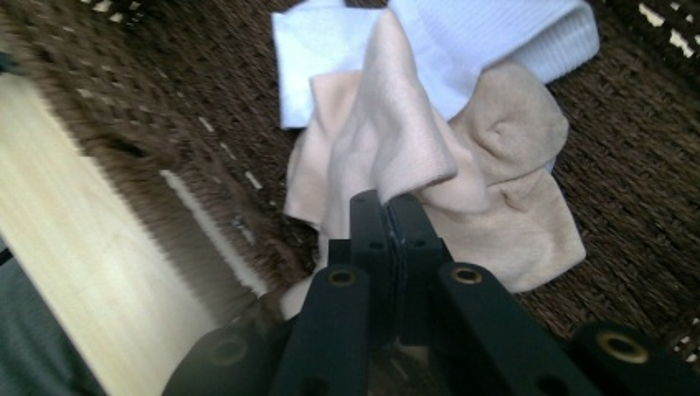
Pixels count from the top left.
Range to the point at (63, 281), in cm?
The point at (63, 281) lies at roughly 25.3 centimetres from the camera.
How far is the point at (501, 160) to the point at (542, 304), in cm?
Measured in 3D, the distance from the point at (501, 160) to the point at (542, 304) is 8.7 centimetres.
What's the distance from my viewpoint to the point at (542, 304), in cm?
The distance between the lens and the point at (542, 304) is 20.3 centimetres.
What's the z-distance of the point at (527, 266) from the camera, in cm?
The point at (527, 266) sits 17.3 centimetres from the camera.
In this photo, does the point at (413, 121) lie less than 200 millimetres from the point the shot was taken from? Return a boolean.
true
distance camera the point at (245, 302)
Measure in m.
In this image, the depth of the point at (245, 302) is roughly 0.129 metres.
